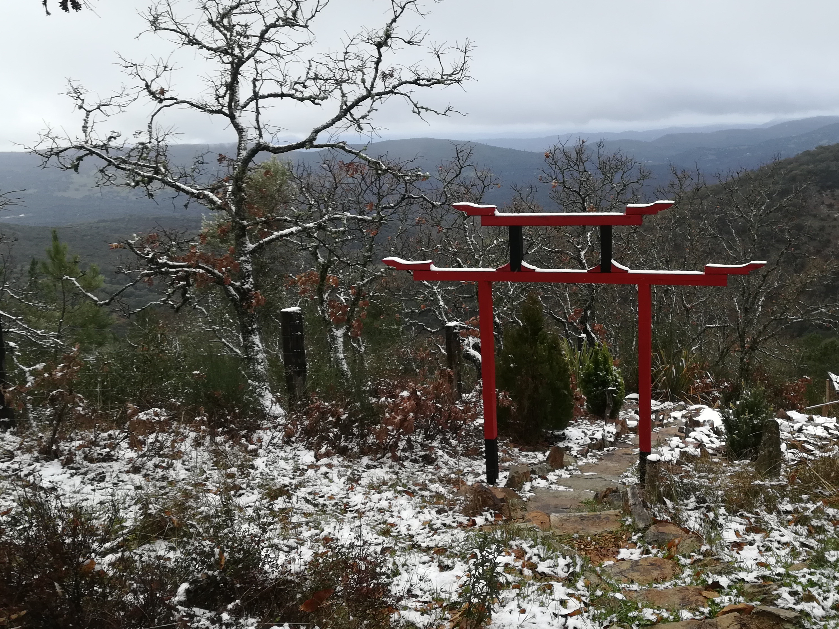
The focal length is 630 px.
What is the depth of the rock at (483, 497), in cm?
545.7
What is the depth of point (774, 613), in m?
3.340
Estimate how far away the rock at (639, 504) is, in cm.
511.3
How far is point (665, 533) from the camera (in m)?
4.684
